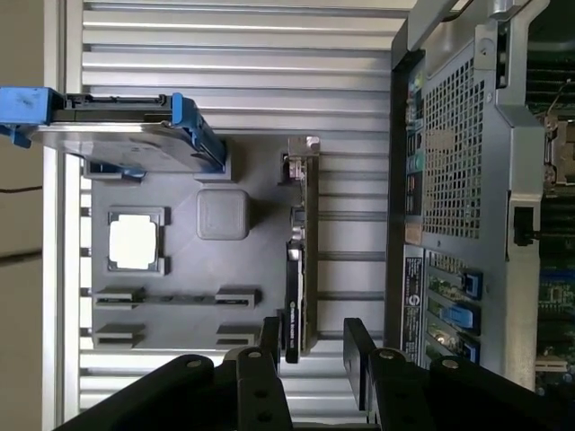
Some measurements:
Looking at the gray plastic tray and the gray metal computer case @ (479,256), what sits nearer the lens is the gray metal computer case.
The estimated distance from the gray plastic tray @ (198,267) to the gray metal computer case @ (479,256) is 24.0 cm.
